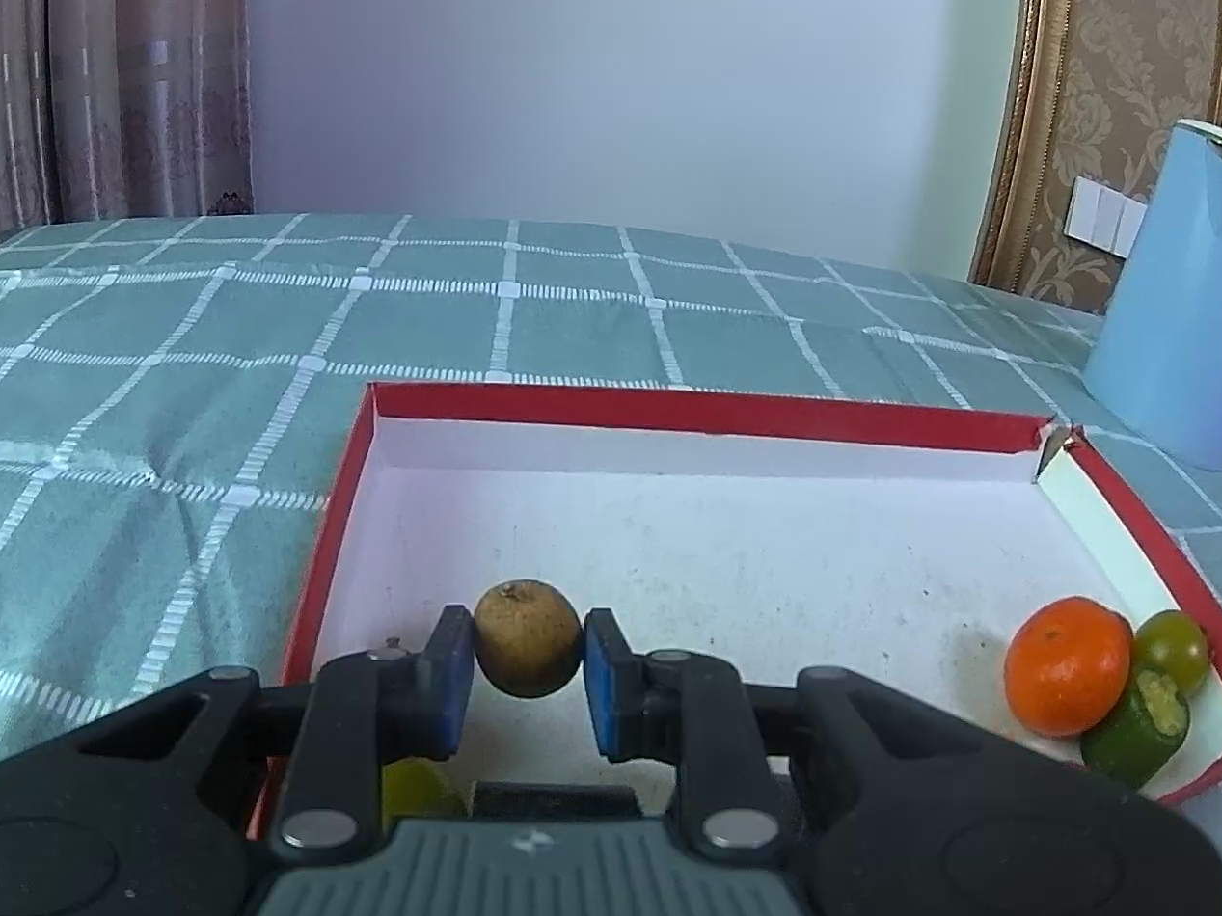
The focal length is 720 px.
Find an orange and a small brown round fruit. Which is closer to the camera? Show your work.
Orange: pixel (1069, 658), depth: about 15.7 cm
Small brown round fruit: pixel (528, 623), depth: about 12.9 cm
Compare the depths: 12.9 < 15.7
Answer: small brown round fruit
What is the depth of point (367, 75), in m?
1.017
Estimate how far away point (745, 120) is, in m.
0.923
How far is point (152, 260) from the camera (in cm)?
44.6
